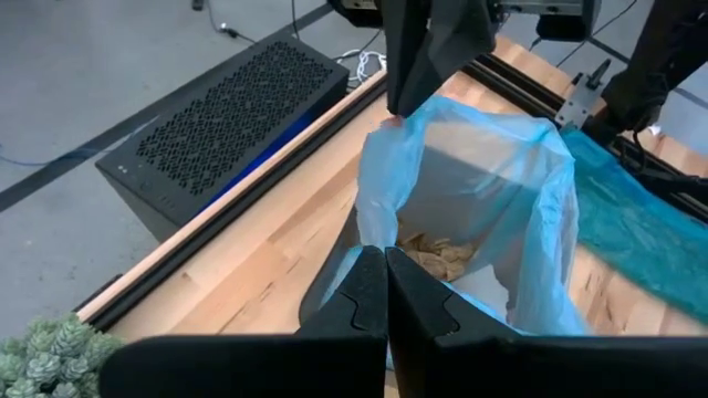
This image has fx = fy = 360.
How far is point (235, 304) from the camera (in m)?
0.46
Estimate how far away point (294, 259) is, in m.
0.50
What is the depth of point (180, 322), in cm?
43.8
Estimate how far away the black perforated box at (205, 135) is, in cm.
89.8
